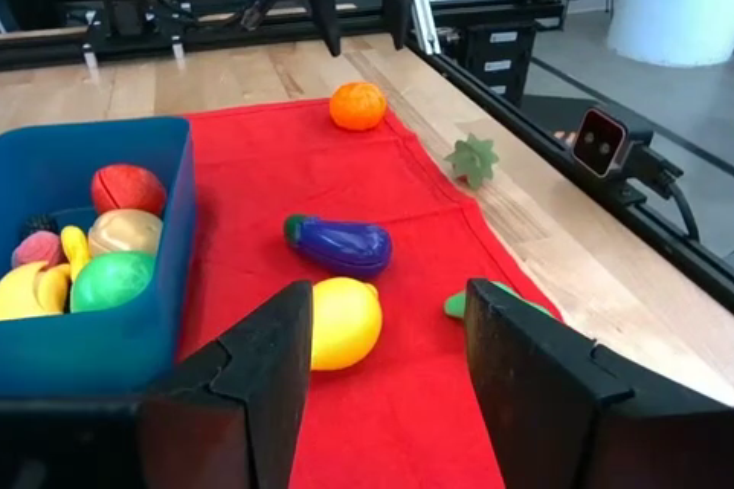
**If a cover slid in from the right edge of the image, would the orange fruit at (356, 104) be hidden before or after the teal tupperware?**
before

**Would pulling the orange fruit at (356, 104) toward the teal tupperware mean dragging it to the right in the image?**
no

**Suppose the orange fruit at (356, 104) and the teal tupperware were aligned directly in front of the lens, one behind the other. Which would hide the other, the orange fruit at (356, 104) or the teal tupperware?**
the teal tupperware

